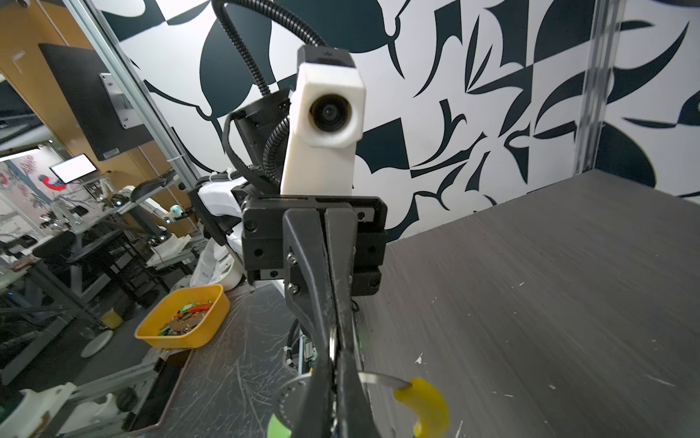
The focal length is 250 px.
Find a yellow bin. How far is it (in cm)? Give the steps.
Position in the image: (202, 294)
Opposite edges: (140, 324), (226, 313)
Size in pixels = √((226 − 140)² + (324 − 313)²) = 87 px
Physical size ≈ 25.4 cm
Distance = focal length × physical size / size in pixels = 250 × 25.4 / 87 = 73.0 cm
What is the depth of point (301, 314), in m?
0.146
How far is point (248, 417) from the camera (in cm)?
45.2
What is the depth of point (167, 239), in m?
1.139
